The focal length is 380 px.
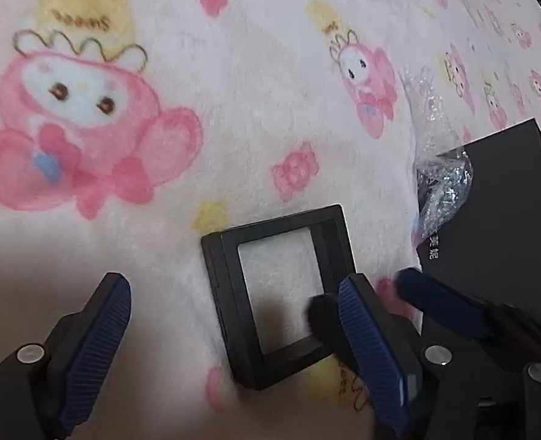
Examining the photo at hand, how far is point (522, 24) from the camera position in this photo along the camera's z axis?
2.428 ft

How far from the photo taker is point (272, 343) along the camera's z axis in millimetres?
155

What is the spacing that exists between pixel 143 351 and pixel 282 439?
0.264ft

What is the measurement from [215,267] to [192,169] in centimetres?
3.7

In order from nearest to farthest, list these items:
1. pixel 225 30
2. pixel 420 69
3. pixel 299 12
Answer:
pixel 225 30
pixel 299 12
pixel 420 69

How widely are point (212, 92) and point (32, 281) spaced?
0.101 meters

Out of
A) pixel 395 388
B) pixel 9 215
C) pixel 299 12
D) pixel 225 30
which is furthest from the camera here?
pixel 299 12

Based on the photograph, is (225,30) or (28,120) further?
(225,30)

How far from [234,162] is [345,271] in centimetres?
7.2

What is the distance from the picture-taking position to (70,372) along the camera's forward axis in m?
0.067

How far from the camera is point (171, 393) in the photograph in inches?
4.77

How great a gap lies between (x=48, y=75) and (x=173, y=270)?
0.081 meters

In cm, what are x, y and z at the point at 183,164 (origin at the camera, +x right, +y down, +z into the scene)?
(-3.2, -2.1, 13.6)

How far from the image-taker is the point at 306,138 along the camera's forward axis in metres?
0.184

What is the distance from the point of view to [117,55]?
4.74 inches

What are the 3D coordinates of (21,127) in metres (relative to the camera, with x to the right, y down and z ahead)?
(-0.079, -0.028, 0.098)

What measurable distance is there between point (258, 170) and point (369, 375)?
3.91 inches

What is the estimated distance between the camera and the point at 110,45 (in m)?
0.119

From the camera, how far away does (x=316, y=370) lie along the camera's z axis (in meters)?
0.169

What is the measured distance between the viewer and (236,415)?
0.452ft

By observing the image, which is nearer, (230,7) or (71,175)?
(71,175)

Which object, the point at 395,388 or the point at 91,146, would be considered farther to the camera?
the point at 91,146

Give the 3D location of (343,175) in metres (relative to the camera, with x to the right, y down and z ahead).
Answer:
(0.040, -0.023, 0.199)
